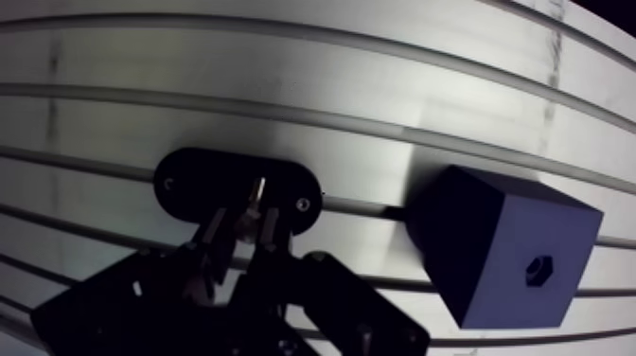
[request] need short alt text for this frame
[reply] Robot gripper working over a slotted metal table
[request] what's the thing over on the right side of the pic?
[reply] blue block with a hexagonal hole
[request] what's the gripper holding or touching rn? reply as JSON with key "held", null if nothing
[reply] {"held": "small brass-coloured metal pin or bolt"}
[request] Is the dark blue block located at x=503, y=247 more in the foreground than the point at x=106, y=117?
[reply] Yes
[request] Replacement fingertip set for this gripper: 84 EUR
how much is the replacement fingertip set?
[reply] The replacement fingertip set costs 84 EUR.
